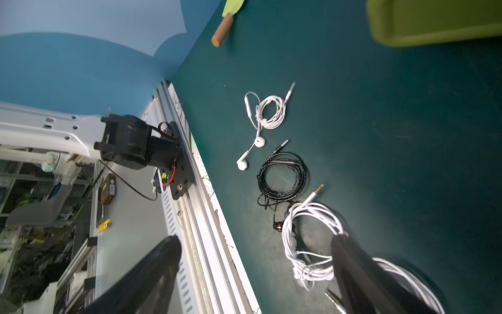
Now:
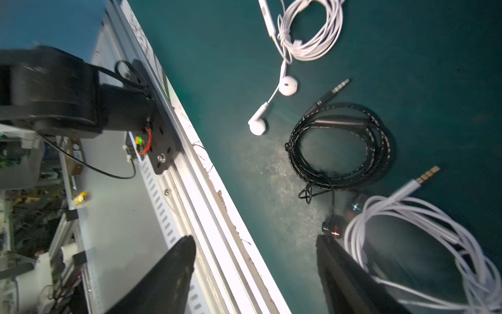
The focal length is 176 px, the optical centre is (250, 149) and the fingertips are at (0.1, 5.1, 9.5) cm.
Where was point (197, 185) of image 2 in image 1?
[201, 207]
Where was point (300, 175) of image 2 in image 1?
[264, 194]
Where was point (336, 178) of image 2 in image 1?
[282, 195]
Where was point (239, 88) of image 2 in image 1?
[234, 142]
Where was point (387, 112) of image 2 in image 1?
[306, 157]
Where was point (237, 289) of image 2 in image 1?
[220, 287]
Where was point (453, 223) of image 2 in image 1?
[332, 215]
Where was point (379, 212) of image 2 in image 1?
[299, 212]
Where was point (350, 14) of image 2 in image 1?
[289, 107]
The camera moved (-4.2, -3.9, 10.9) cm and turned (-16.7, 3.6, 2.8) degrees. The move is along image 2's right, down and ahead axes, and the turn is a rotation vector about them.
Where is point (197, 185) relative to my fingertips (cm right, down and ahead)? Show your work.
Same point in image 1: (201, 207)
Lens distortion: small, but non-square pixels can throw off triangulation
Depth by eye: about 24.4 cm
Right of the camera: about -7.3 cm
Down from the camera: about 4.7 cm
Offset = (right, down, depth) - fingertips = (-7.3, 4.7, 24.4) - (0.1, 5.1, 9.5) = (-7.4, -0.4, 14.9) cm
Would closing now pinch that exact spot? no
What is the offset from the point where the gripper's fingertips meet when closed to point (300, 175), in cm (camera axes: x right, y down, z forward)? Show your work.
Same point in image 1: (264, 194)
Lens distortion: small
With the camera's turn undone = (264, 194) rotated by (16.7, -3.6, -2.8) degrees = (253, 141)
Parallax in x = 253 - 300 = -47 px
Pixels from centre = 253 - 250 = 3 px
Depth = (focal length * move right - pixels from centre * move ahead) / parallax = (176 * (-4.2) - 3 * 10.9) / (-47) = (-739.2 - 32.7) / (-47) = -771.9 / (-47) = 16.4 cm
Right of the camera: about 4.7 cm
Down from the camera: about 2.2 cm
Offset = (right, down, depth) - fingertips = (4.7, 2.2, 16.4) - (0.1, 5.1, 9.5) = (4.6, -2.9, 6.9) cm
Would closing now pinch that exact spot? no
